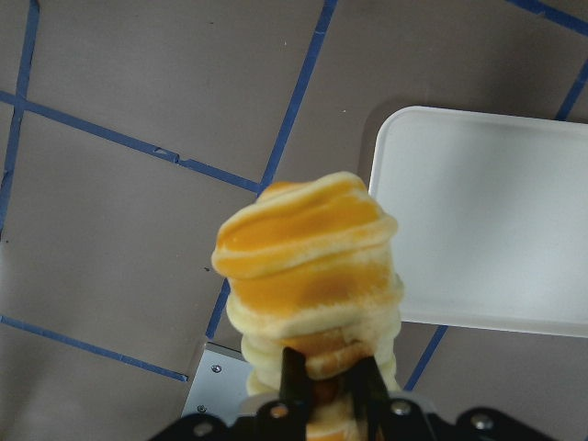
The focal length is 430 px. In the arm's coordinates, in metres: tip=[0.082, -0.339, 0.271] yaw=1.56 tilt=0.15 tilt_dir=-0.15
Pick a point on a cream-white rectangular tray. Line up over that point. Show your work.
Cream-white rectangular tray: pixel (484, 192)
Where the gripper would land: (327, 374)
Error right in the picture ≈ 0.167 m
Error up in the picture ≈ 0.012 m
Picture right, in the arm's axes = (cos(yaw), sin(yaw)) = (cos(1.56), sin(1.56)) = (0.011, 1.000)
Picture up, in the arm's axes = (-sin(yaw), cos(yaw)) = (-1.000, 0.011)
Move = error right × picture right + error up × picture up = 0.167 × (0.011, 1.000) + 0.012 × (-1.000, 0.011) = (-0.010, 0.167) m
New position = tip + move = (0.082, -0.339) + (-0.010, 0.167) = (0.072, -0.172) m
Length of the move = √((-0.010)² + 0.167²) = 0.167 m
Lined up before moving (within 0.02 m)? 0.167 ≥ 0.02, so no
